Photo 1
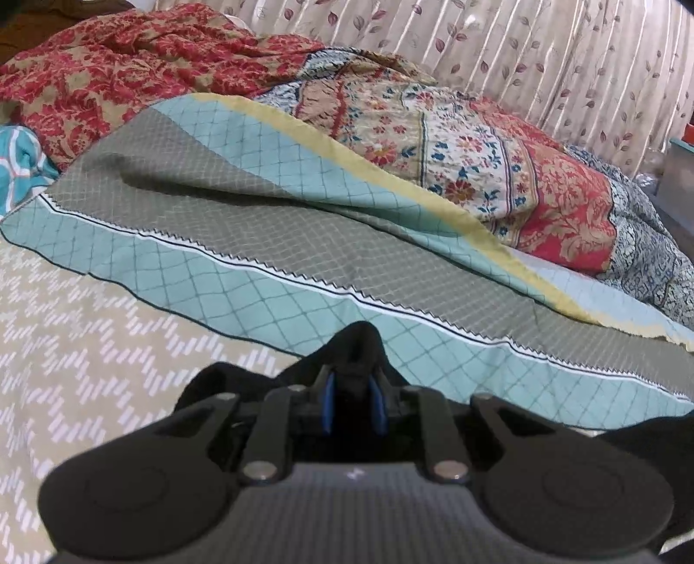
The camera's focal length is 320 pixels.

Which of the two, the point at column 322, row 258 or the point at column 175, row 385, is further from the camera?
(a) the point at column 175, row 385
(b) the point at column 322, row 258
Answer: b
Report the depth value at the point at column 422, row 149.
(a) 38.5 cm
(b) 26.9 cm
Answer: a
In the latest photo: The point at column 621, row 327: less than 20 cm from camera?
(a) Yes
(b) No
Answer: b
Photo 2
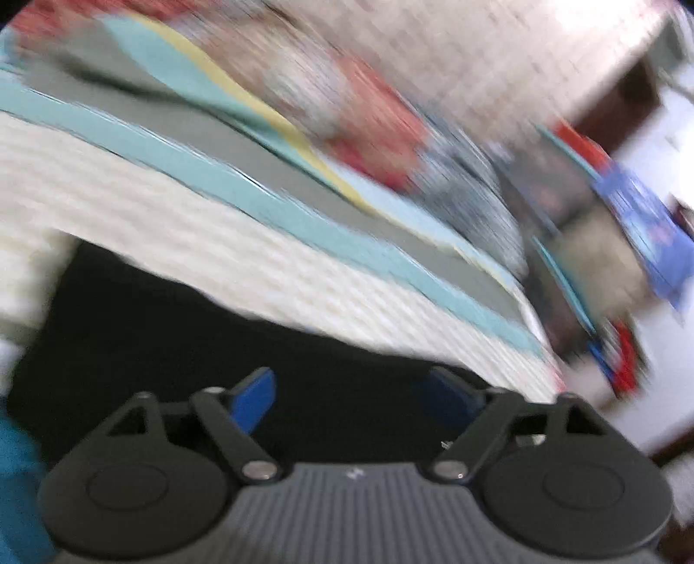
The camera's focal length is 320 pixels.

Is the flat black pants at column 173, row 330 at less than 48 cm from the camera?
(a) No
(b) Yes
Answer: b
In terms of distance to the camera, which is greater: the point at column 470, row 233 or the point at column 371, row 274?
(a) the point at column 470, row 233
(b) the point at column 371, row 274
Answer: a
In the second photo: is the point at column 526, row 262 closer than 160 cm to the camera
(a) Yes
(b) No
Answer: a
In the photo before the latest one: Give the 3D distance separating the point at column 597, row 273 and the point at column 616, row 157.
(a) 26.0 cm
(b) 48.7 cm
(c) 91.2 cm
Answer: c
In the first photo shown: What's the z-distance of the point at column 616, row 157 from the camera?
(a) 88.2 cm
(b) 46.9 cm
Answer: a
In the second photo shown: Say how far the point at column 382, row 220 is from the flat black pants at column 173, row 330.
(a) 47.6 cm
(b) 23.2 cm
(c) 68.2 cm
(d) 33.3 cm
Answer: a
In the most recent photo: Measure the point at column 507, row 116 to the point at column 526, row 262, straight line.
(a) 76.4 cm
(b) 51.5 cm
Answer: a
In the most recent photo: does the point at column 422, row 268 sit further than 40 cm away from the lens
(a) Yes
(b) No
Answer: a
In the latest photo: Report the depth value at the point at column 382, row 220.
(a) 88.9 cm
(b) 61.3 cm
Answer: b
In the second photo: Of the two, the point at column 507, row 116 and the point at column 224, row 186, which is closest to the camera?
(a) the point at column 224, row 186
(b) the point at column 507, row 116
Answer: a
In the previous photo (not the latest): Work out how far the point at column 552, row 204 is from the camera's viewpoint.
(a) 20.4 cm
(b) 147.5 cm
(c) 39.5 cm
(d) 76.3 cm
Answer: c
